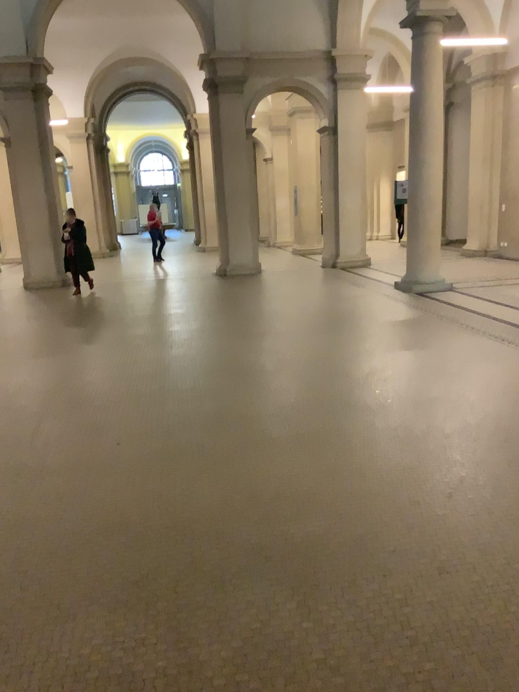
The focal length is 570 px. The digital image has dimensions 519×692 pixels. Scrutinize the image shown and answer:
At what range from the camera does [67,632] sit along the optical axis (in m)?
2.17

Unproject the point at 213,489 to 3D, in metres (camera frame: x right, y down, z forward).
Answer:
(-0.25, 0.85, 3.21)

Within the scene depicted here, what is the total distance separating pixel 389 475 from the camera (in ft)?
10.7

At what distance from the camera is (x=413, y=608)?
2201 mm

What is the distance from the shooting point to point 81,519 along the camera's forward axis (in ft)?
9.68

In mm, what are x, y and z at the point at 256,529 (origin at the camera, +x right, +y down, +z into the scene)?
(-8, 932, 2787)

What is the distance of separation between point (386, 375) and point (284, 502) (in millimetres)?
2249

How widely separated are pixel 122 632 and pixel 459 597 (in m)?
1.31

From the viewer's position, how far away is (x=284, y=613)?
2.21 metres

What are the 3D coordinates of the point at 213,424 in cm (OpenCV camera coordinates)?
(-33, 63, 416)

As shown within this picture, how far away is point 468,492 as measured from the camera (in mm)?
3031

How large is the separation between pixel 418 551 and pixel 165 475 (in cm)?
153

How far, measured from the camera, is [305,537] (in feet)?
8.85

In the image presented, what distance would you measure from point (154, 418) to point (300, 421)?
1099 mm

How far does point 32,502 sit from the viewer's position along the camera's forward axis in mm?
3146

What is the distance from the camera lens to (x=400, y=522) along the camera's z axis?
2783mm

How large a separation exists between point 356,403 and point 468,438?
945mm

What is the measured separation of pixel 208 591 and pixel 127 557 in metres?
0.47
